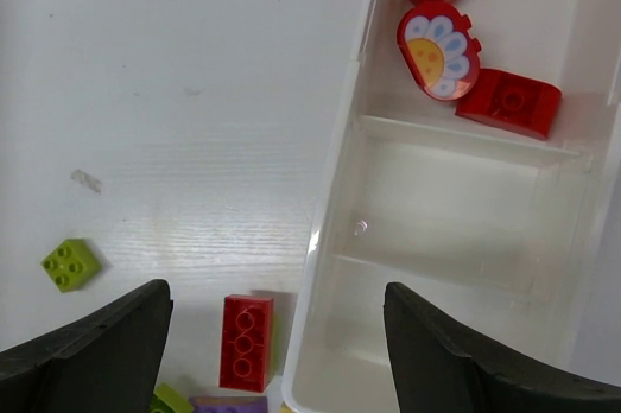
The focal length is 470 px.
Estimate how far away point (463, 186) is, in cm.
33.1
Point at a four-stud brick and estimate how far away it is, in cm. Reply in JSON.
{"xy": [70, 264], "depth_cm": 36.6}
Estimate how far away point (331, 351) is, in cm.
34.7
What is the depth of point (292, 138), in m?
0.356
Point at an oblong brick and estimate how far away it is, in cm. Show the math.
Position in the image: (246, 341)
Endpoints: (243, 389), (249, 295)
Apparent size = sqrt((249 - 243)^2 + (389 - 295)^2) = 94 px
Physical size ≈ 6.7 cm
Depth = focal length * physical size / apparent size = 470 * 6.7 / 94 = 33.5 cm
